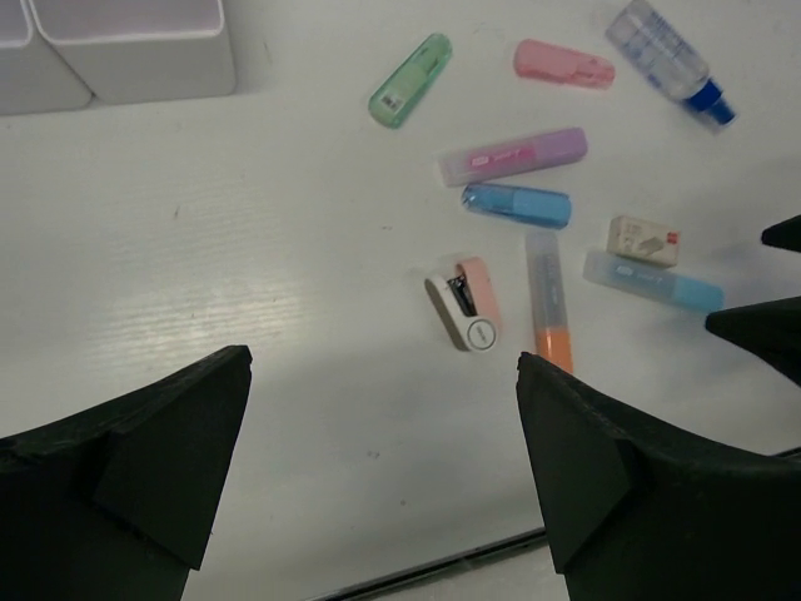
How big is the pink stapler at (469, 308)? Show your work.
Actual span ≈ 5.6 cm
Edges: (455, 276), (488, 350)
Apparent span = √((488 − 455)² + (350 − 276)²) = 81 px
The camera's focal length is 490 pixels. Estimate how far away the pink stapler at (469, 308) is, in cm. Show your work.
Distance = focal length × actual span ÷ apparent span = 490 × 5.6 ÷ 81 = 33.9 cm
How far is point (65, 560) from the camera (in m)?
0.071
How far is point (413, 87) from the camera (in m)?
0.359
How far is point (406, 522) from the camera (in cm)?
34.4
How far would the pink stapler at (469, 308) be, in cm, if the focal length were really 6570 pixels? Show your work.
Distance = focal length × actual span ÷ apparent span = 6570 × 5.6 ÷ 81 = 454.2 cm
